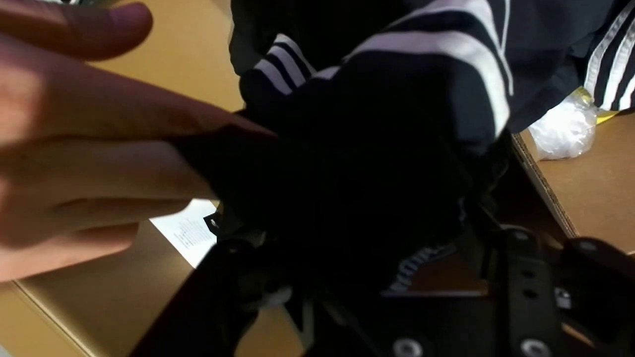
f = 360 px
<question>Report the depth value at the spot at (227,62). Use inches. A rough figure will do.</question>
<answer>20 in, roughly.</answer>
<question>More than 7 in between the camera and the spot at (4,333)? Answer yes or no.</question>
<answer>yes</answer>
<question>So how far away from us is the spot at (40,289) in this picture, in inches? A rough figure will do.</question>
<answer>The depth is 16 in.</answer>
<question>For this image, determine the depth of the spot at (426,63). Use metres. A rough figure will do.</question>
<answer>Roughly 0.13 m from the viewpoint.</answer>
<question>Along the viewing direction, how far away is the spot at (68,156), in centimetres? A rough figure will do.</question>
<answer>Depth: 10 cm.</answer>
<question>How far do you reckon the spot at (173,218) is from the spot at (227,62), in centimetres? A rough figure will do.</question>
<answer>It's about 27 cm.</answer>
